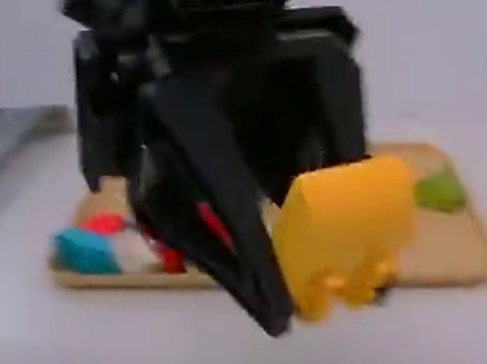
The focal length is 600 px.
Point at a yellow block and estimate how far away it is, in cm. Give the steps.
Location: (342, 230)
Edge pixels: (278, 255), (413, 221)
Span in pixels = √((413 − 278)² + (255 − 221)²) = 139 px
True span ≈ 3.7 cm
Depth = focal length × true span ÷ span in pixels = 600 × 3.7 ÷ 139 = 16.0 cm
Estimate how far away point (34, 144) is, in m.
0.805
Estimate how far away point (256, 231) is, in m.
0.168
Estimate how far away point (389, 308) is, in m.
0.452
